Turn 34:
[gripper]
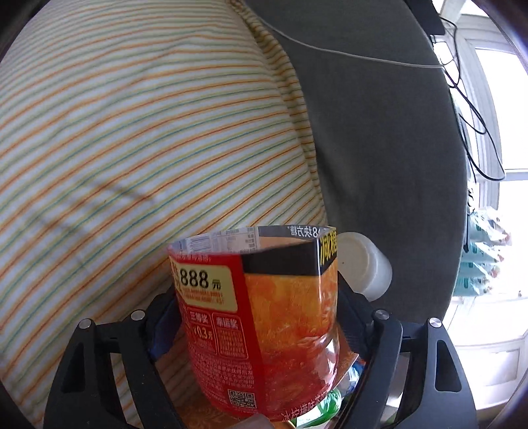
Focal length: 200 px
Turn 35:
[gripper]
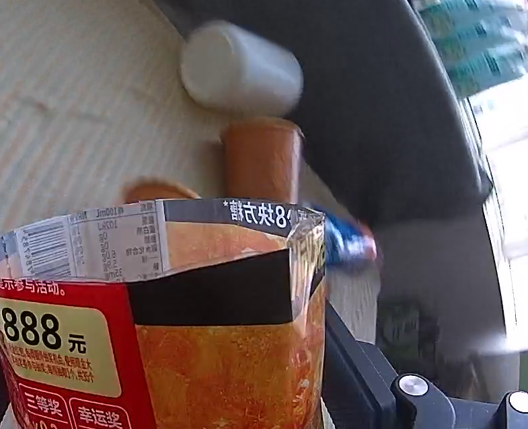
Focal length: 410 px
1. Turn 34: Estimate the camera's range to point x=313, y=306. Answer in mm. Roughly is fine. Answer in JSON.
{"estimate_mm": 66}
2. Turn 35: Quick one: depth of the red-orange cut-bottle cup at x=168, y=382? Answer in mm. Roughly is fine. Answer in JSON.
{"estimate_mm": 65}
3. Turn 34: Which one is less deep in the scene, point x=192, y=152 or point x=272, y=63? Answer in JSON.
{"estimate": "point x=192, y=152"}
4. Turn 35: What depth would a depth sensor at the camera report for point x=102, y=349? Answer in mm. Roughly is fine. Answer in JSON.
{"estimate_mm": 63}
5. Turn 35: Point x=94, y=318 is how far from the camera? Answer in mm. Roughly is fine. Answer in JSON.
{"estimate_mm": 62}
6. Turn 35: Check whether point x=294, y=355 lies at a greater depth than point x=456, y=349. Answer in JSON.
{"estimate": false}
